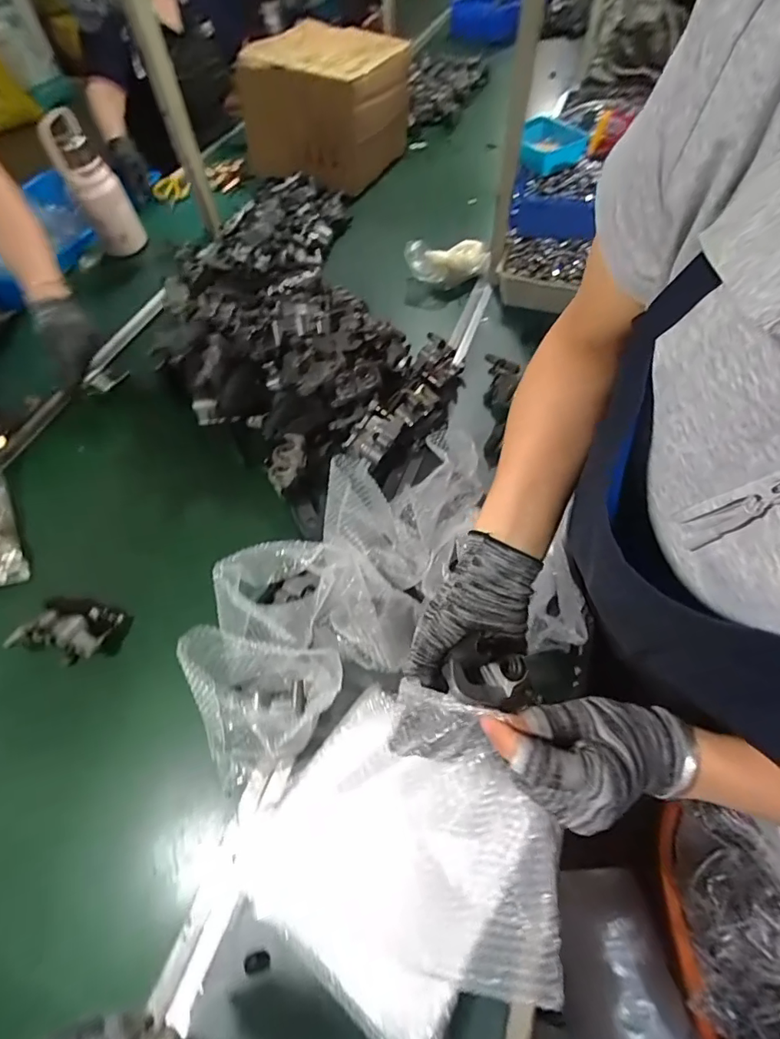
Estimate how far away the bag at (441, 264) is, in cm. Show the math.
Edge pixels: (404, 259), (489, 258)
Real size ≈ 17.2 cm
Size in the image = √((489 − 404)² + (259 − 258)²) = 85 px
Focal length ≈ 480 px
Depth = focal length × real size ÷ size in the image = 480 × 17.2 ÷ 85 = 97.1 cm
